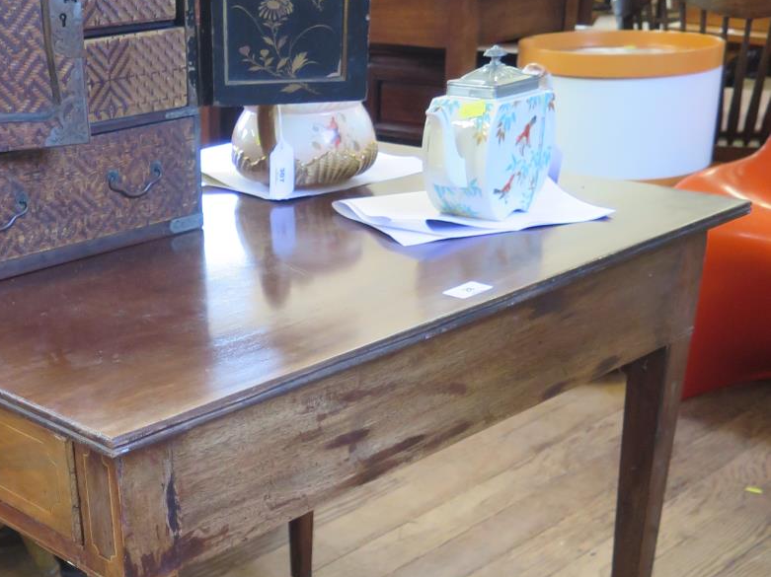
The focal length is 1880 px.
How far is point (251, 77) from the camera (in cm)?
227.3
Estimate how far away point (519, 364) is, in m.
2.110
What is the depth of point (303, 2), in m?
2.282
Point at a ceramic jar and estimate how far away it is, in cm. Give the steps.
Position in the image: (489, 142)
Opposite edges: (462, 215), (515, 70)
Size in pixels = √((515 - 462)² + (215 - 70)²) = 154 px
True size ≈ 17.7 cm
Depth = focal length · true size / size in pixels = 1880 · 17.7 / 154 = 216.1 cm
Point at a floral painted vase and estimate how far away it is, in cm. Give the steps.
Position in the image: (311, 142)
Opposite edges: (231, 145), (376, 139)
Size in pixels = √((376 - 231)² + (145 - 139)²) = 145 px
True size ≈ 18.3 cm
Depth = focal length · true size / size in pixels = 1880 · 18.3 / 145 = 237.3 cm
